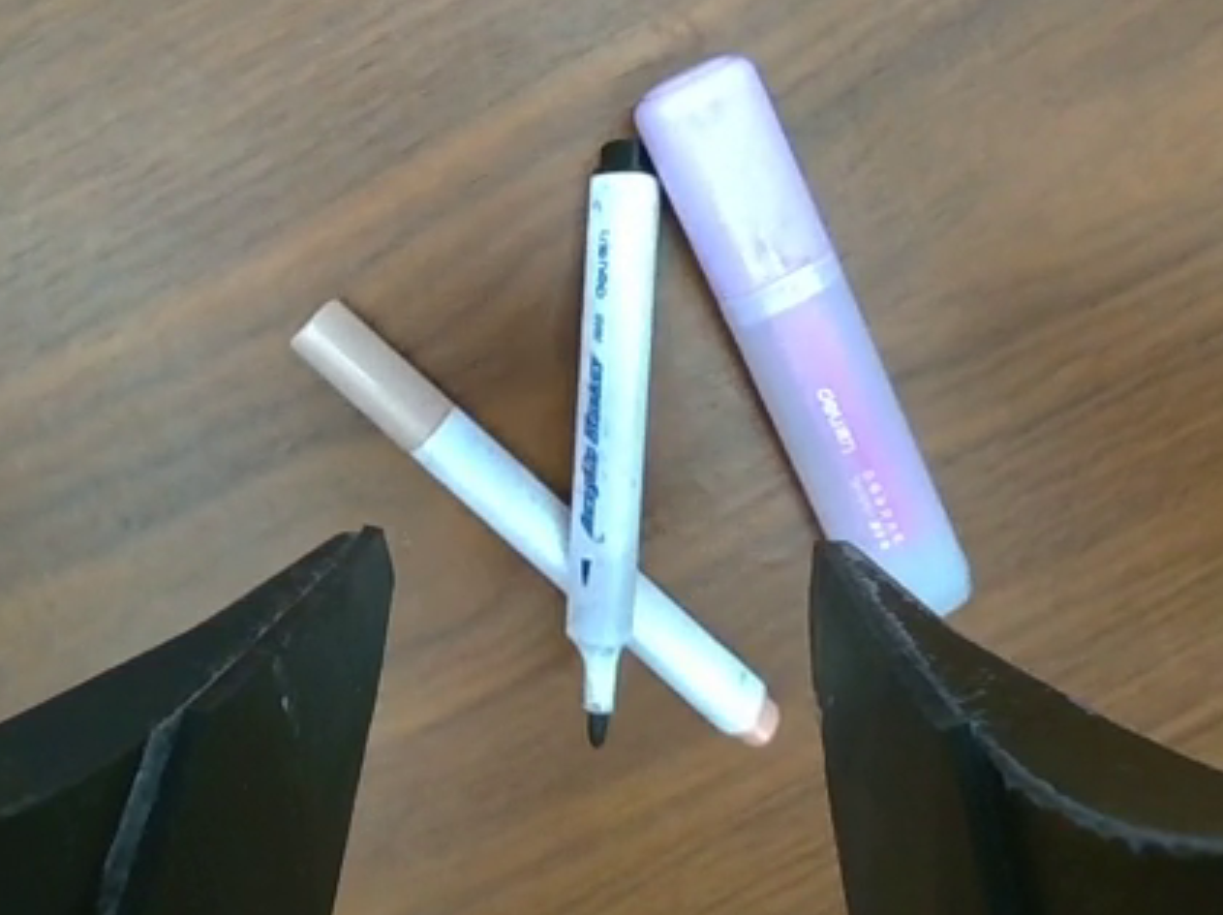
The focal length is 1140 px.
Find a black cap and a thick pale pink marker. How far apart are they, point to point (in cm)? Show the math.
Black cap: at (623, 155), depth ≈ 20.6 cm
Thick pale pink marker: at (713, 135), depth ≈ 19.8 cm
Gap across the image ≈ 1.6 cm
Depth gap = 20.6 - 19.8 = 0.8 cm
Straight-line distance = sqrt(gap across the image^2 + depth gap^2) = sqrt(1.6^2 + 0.8^2) = 1.8 cm
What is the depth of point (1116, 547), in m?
0.242
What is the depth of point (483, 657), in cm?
22.8
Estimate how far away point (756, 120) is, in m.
0.199
